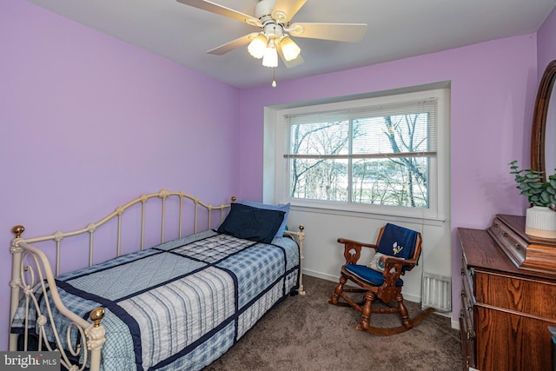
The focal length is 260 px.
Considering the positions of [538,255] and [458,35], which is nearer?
[538,255]

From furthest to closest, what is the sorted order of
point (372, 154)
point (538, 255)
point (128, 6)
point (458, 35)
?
1. point (372, 154)
2. point (458, 35)
3. point (128, 6)
4. point (538, 255)

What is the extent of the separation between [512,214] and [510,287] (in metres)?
1.05

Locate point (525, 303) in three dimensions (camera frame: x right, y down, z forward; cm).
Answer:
(118, 56, 125)

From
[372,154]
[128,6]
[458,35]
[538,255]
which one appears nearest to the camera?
[538,255]

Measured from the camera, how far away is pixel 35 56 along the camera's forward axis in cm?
169

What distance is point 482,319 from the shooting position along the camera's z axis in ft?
4.35

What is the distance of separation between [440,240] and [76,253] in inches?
122

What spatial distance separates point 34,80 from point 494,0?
291cm

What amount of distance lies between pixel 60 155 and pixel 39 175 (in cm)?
18

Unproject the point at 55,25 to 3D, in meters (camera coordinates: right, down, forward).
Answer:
(-1.50, -1.08, 1.77)

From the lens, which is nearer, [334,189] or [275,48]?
[275,48]

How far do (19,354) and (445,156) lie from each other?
132 inches

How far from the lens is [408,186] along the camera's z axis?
272cm

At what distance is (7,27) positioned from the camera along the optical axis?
1574mm

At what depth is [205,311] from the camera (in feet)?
5.28

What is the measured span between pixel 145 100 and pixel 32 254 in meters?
1.43

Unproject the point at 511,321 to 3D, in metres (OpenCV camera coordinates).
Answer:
(1.13, 0.66, 1.27)

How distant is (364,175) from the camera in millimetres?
2973

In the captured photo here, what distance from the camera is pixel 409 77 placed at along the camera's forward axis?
2414 millimetres

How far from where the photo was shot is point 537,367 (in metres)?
1.23

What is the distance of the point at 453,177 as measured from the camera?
7.36 feet

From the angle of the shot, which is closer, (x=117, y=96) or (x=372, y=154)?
(x=117, y=96)
